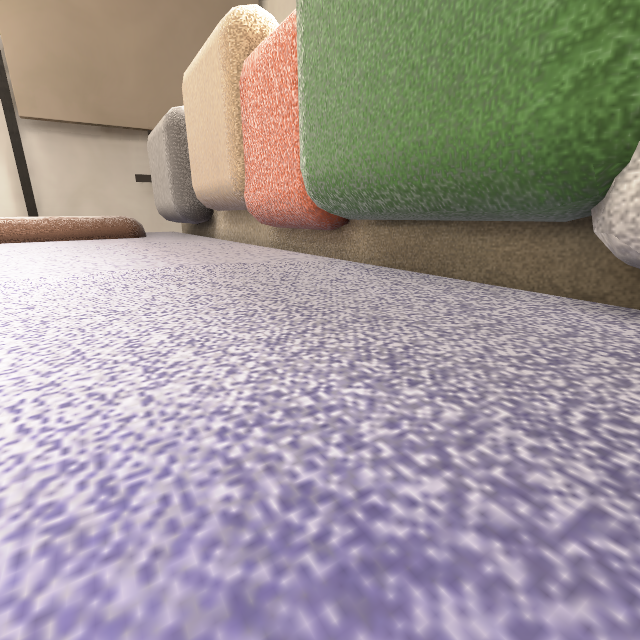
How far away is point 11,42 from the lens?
1.589 metres

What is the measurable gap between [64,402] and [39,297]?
0.788 ft

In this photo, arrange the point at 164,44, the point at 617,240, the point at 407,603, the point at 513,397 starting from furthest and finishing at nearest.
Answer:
1. the point at 164,44
2. the point at 617,240
3. the point at 513,397
4. the point at 407,603

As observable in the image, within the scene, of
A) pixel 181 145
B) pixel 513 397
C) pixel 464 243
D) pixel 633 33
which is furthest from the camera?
pixel 181 145

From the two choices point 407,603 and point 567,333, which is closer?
point 407,603

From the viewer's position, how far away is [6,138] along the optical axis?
1720 millimetres

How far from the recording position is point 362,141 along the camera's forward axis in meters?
0.363

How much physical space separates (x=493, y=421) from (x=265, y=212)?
0.655 meters

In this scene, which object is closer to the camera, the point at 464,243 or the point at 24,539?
the point at 24,539

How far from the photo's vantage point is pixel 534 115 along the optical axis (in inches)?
8.93

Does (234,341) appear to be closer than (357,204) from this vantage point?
Yes

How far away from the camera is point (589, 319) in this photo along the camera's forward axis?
0.232 m

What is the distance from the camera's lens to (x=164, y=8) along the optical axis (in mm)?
1853

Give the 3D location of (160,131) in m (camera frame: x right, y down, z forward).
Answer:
(-0.506, -0.598, 1.128)

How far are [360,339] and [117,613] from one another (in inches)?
6.10

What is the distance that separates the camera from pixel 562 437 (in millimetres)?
112

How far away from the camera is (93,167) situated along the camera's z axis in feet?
6.320

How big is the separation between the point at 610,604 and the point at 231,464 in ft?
0.285

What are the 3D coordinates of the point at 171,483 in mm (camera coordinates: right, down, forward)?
(-40, 44, 95)

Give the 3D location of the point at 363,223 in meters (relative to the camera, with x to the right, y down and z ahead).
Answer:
(0.069, -0.153, 0.564)

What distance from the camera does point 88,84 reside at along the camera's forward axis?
5.783 feet

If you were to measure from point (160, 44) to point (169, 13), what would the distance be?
0.164 metres

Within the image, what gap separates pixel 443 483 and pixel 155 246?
86.7cm
